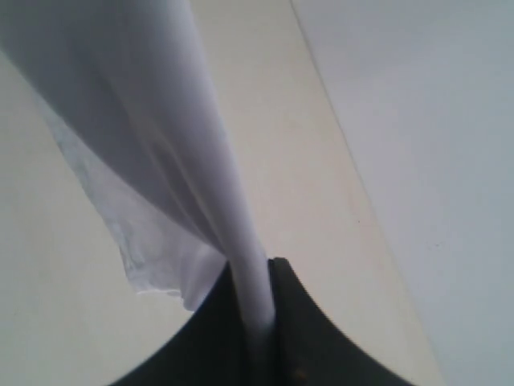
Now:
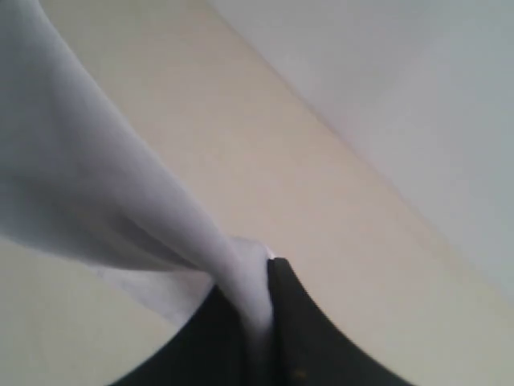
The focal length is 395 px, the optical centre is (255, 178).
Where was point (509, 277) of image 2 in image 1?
[407, 264]
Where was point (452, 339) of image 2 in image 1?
[338, 306]
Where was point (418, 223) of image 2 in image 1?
[346, 191]
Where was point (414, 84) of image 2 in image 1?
[396, 46]
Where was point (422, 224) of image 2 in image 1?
[348, 192]
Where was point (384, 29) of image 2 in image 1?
out of view
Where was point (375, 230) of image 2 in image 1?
[303, 184]
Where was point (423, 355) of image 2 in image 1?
hidden
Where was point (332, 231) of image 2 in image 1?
[261, 172]
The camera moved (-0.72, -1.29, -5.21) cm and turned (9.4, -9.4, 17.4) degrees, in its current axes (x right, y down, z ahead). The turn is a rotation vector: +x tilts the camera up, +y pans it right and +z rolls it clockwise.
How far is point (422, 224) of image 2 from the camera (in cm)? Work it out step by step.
Match in image 1: (348, 192)
Lens distortion: small
With the camera's turn undone = (348, 192) rotated by (-9.4, 9.4, -17.4) degrees = (431, 219)
Shift in x = 431 − 422 = 9 px, too small to triangulate
Depth ≈ 59.7 cm
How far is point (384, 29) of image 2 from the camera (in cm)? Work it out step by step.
Match in image 1: out of view, so can't triangulate
Depth ≈ 51.2 cm
